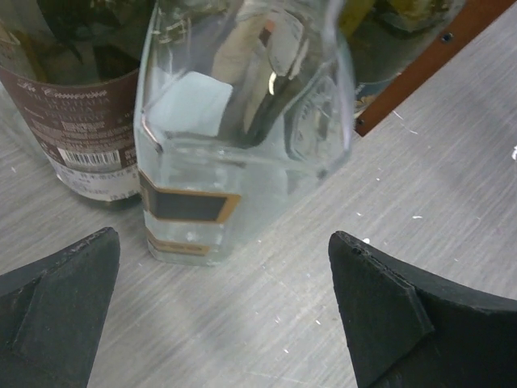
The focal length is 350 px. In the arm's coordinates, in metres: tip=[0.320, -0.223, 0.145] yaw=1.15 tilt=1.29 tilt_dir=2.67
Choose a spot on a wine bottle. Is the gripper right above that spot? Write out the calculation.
Wine bottle: at (61, 46)
Going straight down, the gripper lands at: (195, 287)
Error right in the picture ≈ -0.063 m
Error up in the picture ≈ 0.046 m
Picture right, in the arm's axes = (cos(yaw), sin(yaw)) = (cos(1.15), sin(1.15)) = (0.408, 0.913)
Picture up, in the arm's axes = (-sin(yaw), cos(yaw)) = (-0.913, 0.408)
Move = error right × picture right + error up × picture up = -0.063 × (0.408, 0.913) + 0.046 × (-0.913, 0.408) = (-0.068, -0.039) m
Target = tip + move = (0.320, -0.223) + (-0.068, -0.039) = (0.252, -0.262) m
Length of the move = √((-0.068)² + (-0.039)²) = 0.078 m
Lined up (within 0.02 m)? 0.078 ≥ 0.02, so no
